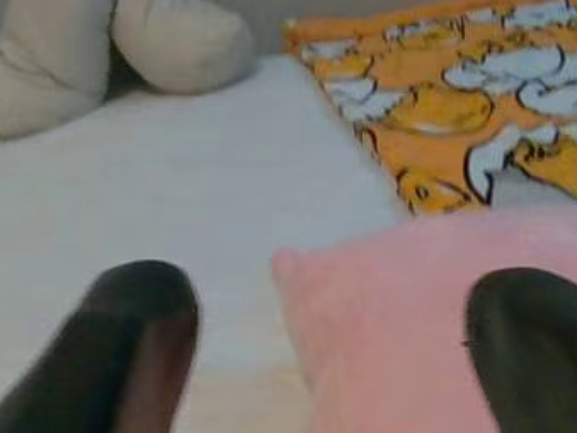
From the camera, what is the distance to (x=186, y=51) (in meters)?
1.078

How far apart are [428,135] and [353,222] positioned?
0.608 feet

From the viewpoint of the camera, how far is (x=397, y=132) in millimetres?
799

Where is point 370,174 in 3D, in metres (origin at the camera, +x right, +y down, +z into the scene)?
(0.088, -0.044, 0.742)

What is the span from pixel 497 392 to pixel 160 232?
24.79 inches

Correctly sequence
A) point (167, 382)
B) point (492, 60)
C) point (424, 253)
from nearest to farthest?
point (167, 382) → point (424, 253) → point (492, 60)

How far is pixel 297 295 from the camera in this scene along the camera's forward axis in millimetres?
382

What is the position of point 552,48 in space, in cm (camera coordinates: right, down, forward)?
(37.6, -23.8, 98.5)

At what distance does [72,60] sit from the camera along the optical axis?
109.2 cm

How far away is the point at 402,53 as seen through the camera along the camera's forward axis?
1081 mm

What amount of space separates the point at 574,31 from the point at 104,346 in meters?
1.107

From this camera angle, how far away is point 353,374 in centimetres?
28.1

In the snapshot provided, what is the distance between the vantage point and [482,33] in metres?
1.111

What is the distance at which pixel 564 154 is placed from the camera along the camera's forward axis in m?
0.674

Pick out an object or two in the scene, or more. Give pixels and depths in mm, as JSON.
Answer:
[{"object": "pillow", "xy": [417, 401], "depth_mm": 237}]

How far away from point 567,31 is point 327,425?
37.22 inches

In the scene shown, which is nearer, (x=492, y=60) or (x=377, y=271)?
(x=377, y=271)

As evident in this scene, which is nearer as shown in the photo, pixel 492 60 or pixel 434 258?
pixel 434 258
